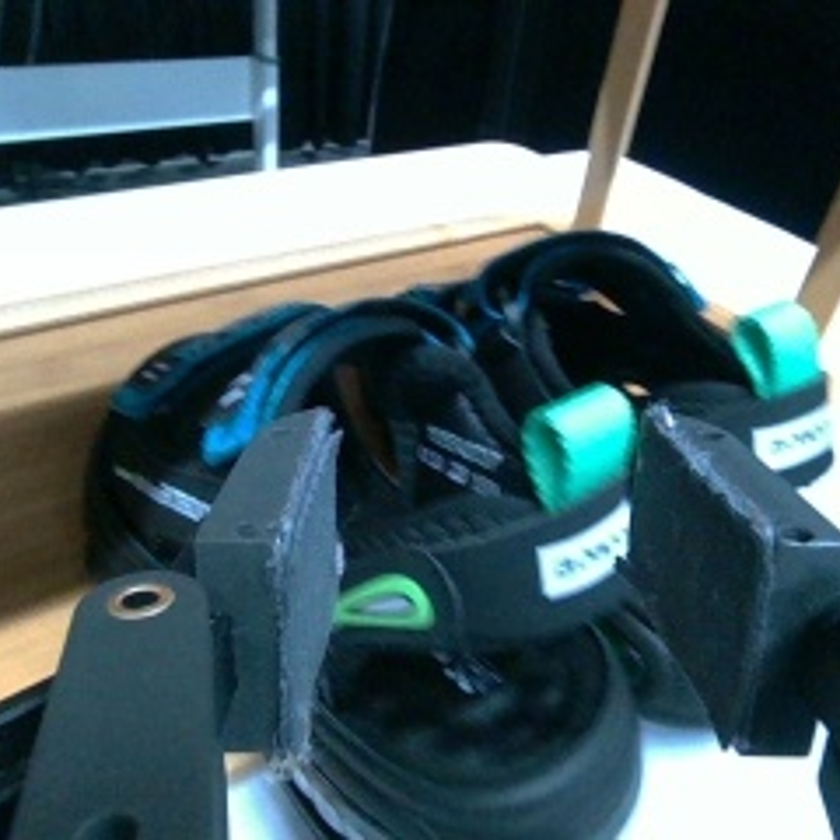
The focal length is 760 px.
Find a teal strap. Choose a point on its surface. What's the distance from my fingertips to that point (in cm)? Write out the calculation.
Where the fingertips would meet: pixel (484, 470), depth ≈ 11.4 cm
Teal strap: pixel (575, 428), depth ≈ 12.3 cm
Ahead = object depth - fingertip depth = 12.3 - 11.4 = 0.9 cm
Right of the fingertips ≈ 1.6 cm
Down from the fingertips ≈ -0.6 cm
Total distance = sqrt(ahead^2 + right^2 + down^2) = sqrt(0.9^2 + 1.6^2 + (-0.6)^2) = 1.9 cm
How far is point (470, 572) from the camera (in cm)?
12.6
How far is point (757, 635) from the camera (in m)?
0.07
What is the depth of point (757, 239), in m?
0.48
